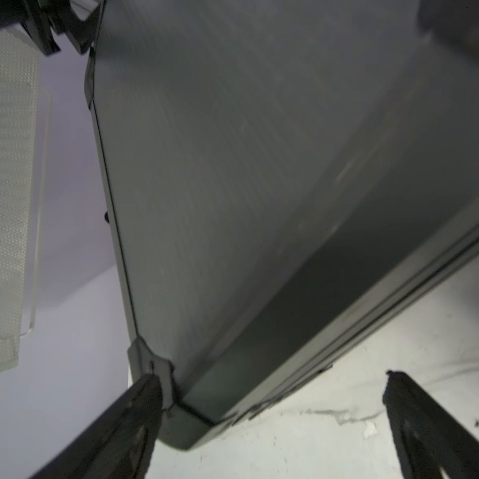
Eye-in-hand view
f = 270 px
- Is the corner guard located at [151, 361] found on the right side of the jaws from the camera's view? Reply YES or NO.
- NO
- How far does the arm still need to advance before the fingertips are even with the corner guard located at [151, 361]? (in centimeters)
- ~1.8 cm
